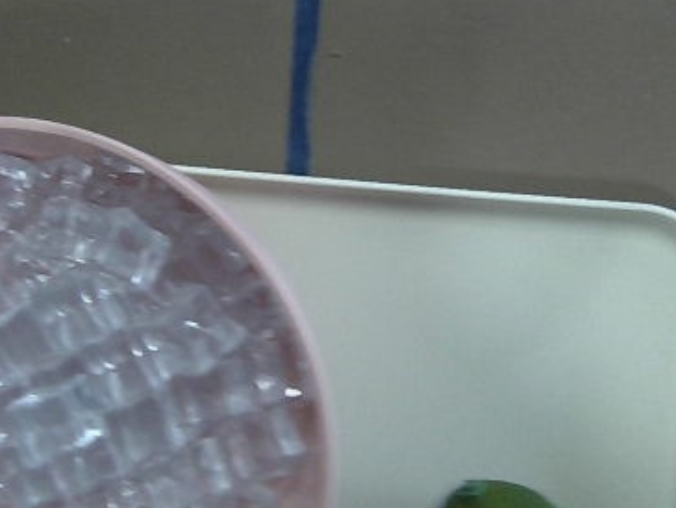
Quick one: depth of the spot at pixel 119,431? I need it in millimeters.
305 mm

How far do you reckon the spot at pixel 232,193 is from the spot at pixel 502,186? I need it in millimeters.
103 mm

depth from camera for the spot at pixel 232,193
I need it in millimeters.
330 mm

If I'm looking through this camera, how far away is the spot at pixel 265,82? I need it in millimeters.
324 mm

What's the camera depth reading for the spot at pixel 502,186? I need it in millimeters.
324 mm

Give the depth of the spot at pixel 649,438 relative to the camera. I need it in millimeters.
331 mm

how far away is the spot at pixel 484,279 from the camera in this shot
I need it in millimeters.
328 mm

